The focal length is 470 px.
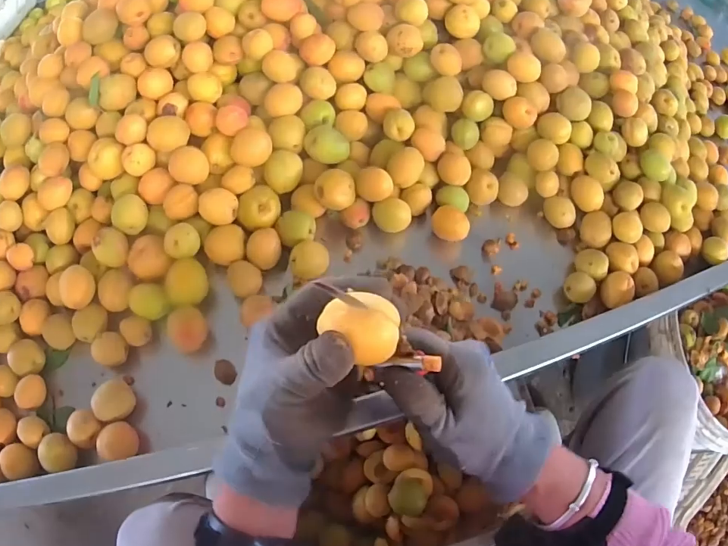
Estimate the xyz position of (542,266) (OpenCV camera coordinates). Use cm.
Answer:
(21.6, -1.1, 53.2)

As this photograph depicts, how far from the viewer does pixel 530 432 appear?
292mm

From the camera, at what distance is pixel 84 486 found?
332mm

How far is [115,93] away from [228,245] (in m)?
0.230

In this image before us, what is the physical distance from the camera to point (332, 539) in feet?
1.697

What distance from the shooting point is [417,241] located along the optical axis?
53.3cm

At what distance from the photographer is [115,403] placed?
1.269ft

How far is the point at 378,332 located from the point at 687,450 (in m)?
0.393

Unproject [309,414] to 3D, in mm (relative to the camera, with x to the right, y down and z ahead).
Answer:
(-32, 86, 272)

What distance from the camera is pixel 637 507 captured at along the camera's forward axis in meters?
0.281

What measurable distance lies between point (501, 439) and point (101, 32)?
1.915ft

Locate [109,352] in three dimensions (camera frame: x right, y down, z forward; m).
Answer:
(-0.254, 0.076, 0.413)

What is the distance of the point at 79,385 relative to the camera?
424 millimetres

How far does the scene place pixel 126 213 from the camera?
45.1 centimetres

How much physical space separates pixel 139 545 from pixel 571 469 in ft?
1.121

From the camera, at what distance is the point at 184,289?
0.437 m

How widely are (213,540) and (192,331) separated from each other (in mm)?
218
